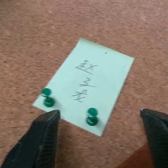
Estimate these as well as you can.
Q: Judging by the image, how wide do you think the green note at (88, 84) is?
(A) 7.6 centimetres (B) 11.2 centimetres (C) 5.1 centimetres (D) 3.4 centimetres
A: C
